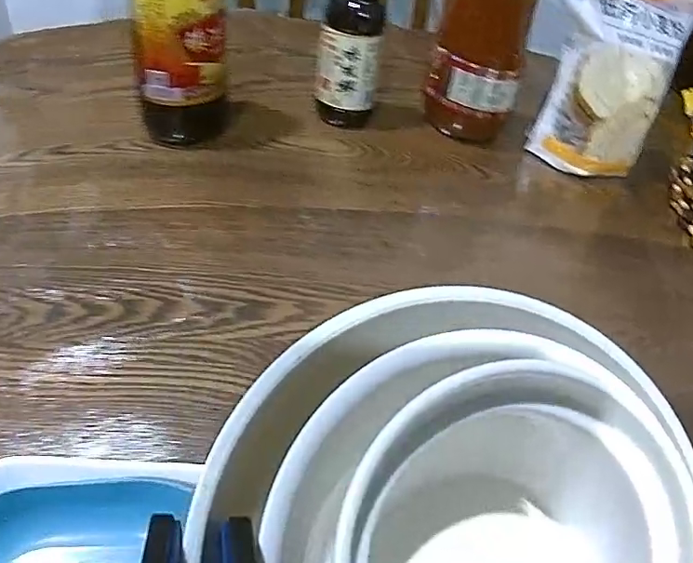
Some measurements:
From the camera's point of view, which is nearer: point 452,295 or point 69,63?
point 452,295
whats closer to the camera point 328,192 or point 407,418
point 407,418
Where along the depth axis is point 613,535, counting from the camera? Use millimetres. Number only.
132
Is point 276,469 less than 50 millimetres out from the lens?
No.
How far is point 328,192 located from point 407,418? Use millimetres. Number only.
271
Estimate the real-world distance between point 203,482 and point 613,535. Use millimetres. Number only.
109
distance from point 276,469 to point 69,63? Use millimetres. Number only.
501
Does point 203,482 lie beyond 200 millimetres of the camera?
No.
